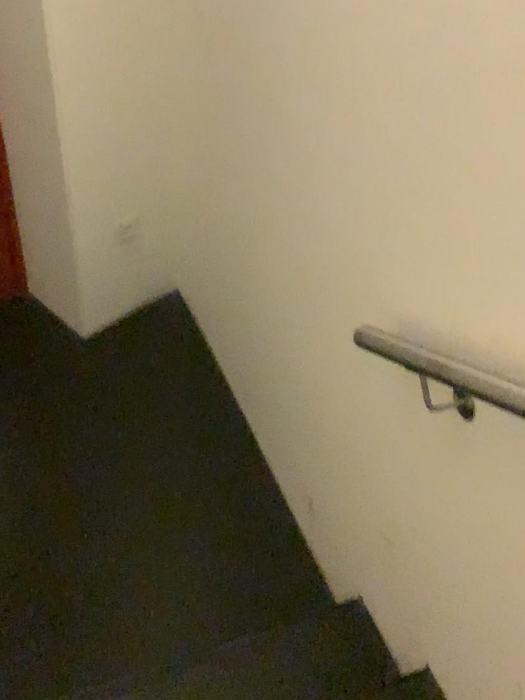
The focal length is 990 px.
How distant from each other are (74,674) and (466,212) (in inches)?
56.4

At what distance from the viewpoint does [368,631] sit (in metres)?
2.27

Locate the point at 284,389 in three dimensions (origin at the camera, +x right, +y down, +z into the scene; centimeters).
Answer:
(5, 10, 251)

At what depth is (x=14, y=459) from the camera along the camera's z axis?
2.79m

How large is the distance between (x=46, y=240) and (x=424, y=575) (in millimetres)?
1622

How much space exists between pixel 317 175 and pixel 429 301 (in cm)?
43

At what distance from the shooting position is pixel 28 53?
8.35 ft

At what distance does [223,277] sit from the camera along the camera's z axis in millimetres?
2768

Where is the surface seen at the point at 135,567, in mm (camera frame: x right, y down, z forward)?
(-324, 551, 2555)

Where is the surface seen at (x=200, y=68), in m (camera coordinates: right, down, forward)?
(-0.16, -0.73, 2.53)

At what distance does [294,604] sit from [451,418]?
2.99 feet

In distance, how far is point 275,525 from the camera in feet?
8.75

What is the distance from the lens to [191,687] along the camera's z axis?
2157 mm

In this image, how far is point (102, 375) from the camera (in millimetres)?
3031

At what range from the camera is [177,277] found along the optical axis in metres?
3.30

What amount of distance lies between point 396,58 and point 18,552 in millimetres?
1659

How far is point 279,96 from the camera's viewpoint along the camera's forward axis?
203cm
